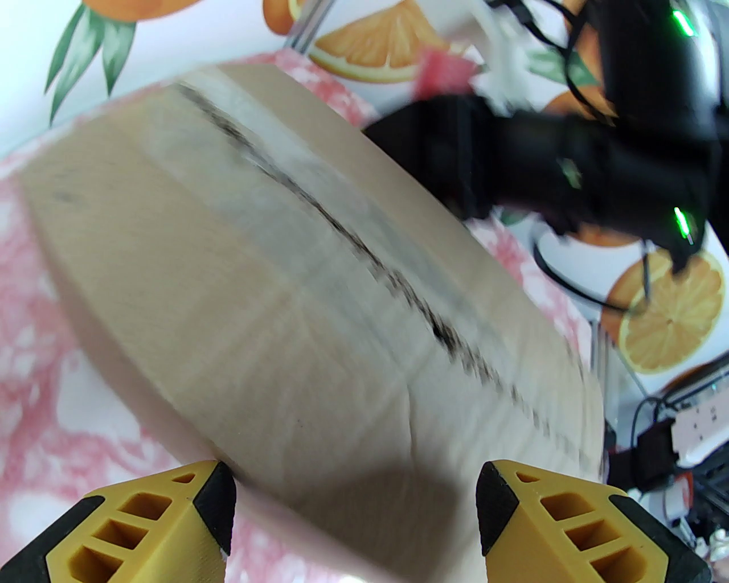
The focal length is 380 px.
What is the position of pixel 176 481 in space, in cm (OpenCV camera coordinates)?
(-4.2, 4.4, 7.4)

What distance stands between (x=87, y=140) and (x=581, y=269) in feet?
2.224

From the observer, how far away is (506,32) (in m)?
0.142

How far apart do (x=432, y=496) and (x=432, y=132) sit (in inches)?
6.12

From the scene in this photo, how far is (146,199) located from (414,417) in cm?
9.4

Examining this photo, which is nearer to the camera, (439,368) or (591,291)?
(439,368)

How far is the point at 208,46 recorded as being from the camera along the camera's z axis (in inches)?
15.56

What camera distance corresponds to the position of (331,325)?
102mm

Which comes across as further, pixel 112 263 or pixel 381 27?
pixel 381 27

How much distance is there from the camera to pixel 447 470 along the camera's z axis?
96mm

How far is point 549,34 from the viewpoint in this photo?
381mm

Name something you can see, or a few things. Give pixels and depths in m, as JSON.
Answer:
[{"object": "box", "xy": [257, 296], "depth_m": 0.095}]

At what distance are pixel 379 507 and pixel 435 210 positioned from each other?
12.0 centimetres

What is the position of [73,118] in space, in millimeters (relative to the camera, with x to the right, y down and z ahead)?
(-285, -178, 272)

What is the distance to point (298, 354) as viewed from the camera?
0.093m

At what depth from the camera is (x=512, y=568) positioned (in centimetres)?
6.2

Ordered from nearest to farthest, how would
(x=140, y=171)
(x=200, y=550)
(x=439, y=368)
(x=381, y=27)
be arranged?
(x=200, y=550) < (x=140, y=171) < (x=439, y=368) < (x=381, y=27)

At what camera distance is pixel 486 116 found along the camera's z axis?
15.3cm
